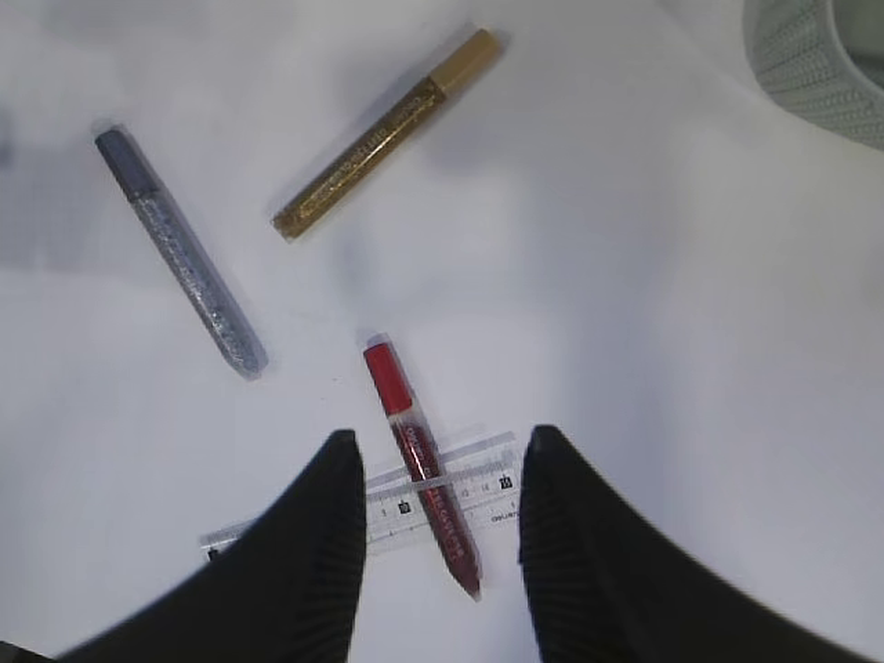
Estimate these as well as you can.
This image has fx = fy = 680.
Query: What forward advance puts the fingertips level with the ruler at [484, 470]? Measure in mm.
Result: To be level with the ruler at [484, 470], the gripper must still advance 156 mm.
Query: distance gripper fingertips→the silver glue pen at [216, 307]? Measure in mm.
Result: The silver glue pen at [216, 307] lies roughly 225 mm from the fingertips.
Query: Question for the scene: gripper goes 150 mm ahead in its facing direction — is the gold glue pen at [479, 49] still beyond it?
Result: Yep.
Query: Looking at the wrist camera feed, what's the up/down separation between the gold glue pen at [479, 49] and the gripper's pointing line? Measure in mm.
Result: Relative to where the jaws point in the wrist view, the gold glue pen at [479, 49] is 52 mm up.
Query: How far ahead of your fingertips is the red glue pen at [406, 420], counting only the way the gripper faces? Measure in mm.
Result: The forward offset of the red glue pen at [406, 420] from the gripper's fingertips along the gripper's axis is 170 mm.
Query: Is the arm lined up on the red glue pen at [406, 420], give or take 50 mm?
Result: Nope.
Query: What side-to-side motion aligns the claw with the gold glue pen at [479, 49]? Measure in mm.
Result: The TCP must translate sideways to align with the gold glue pen at [479, 49], by 23 mm to the right.
